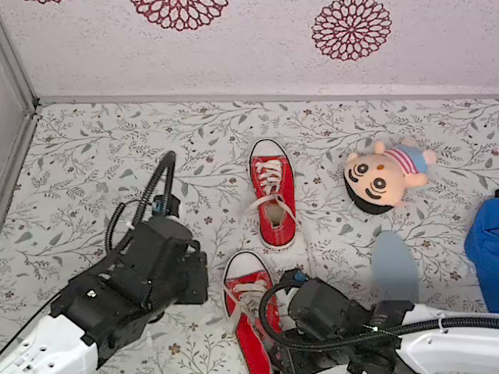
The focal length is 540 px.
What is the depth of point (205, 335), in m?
0.891
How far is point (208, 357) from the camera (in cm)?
86.8
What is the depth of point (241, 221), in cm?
103.0
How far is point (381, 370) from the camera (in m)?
0.612
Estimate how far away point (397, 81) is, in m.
1.267
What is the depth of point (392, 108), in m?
1.226
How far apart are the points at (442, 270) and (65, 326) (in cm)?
68.2
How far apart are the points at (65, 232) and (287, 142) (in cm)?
48.7
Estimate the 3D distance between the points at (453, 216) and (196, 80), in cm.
63.4
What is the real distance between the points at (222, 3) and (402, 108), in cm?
47.2
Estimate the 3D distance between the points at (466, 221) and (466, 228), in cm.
1.9
